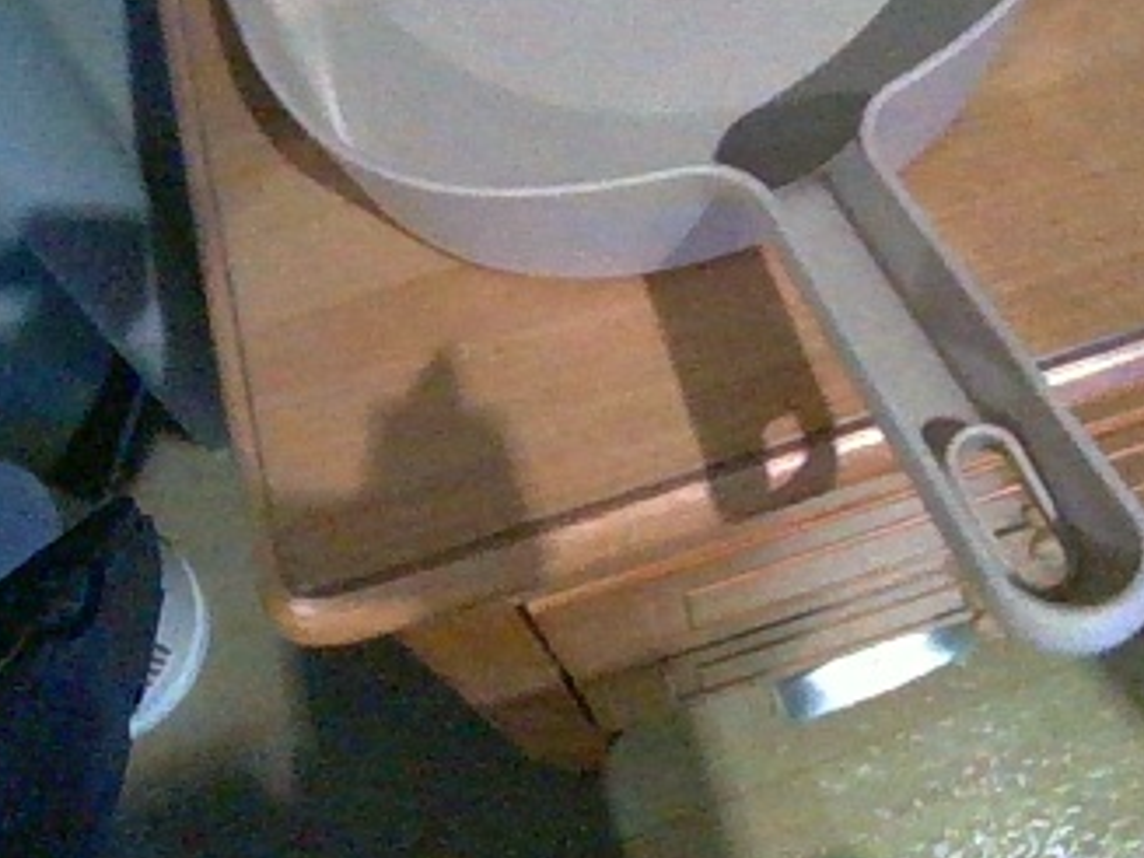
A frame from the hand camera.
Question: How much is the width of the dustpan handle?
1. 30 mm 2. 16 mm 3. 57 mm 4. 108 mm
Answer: 1

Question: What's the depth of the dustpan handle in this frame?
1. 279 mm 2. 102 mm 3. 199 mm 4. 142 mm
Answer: 1

